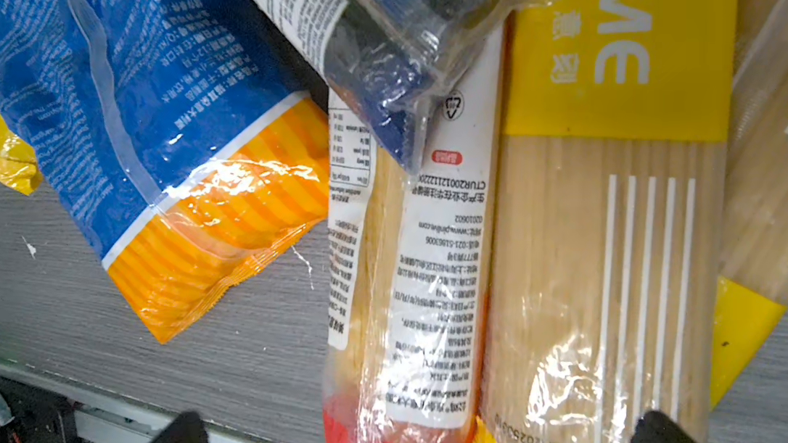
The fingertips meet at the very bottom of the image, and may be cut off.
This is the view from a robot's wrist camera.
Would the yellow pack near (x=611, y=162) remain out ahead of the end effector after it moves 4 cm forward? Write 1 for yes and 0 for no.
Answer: 1
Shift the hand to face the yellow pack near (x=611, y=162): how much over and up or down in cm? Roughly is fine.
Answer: right 6; up 2
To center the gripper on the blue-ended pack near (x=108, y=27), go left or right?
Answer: left
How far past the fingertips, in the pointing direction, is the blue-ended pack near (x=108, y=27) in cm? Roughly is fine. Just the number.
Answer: 18
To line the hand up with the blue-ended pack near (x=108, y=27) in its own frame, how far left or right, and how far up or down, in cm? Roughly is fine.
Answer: left 15; up 3
